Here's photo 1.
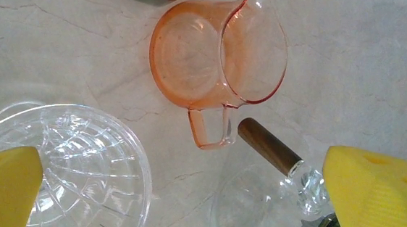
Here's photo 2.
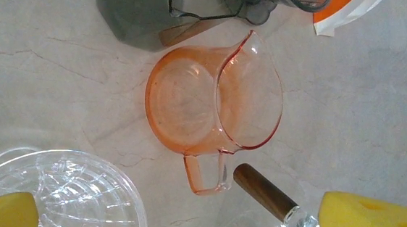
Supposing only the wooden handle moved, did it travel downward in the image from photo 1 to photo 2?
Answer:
Yes
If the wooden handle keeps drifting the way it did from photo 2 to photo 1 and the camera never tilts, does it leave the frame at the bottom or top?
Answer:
Top
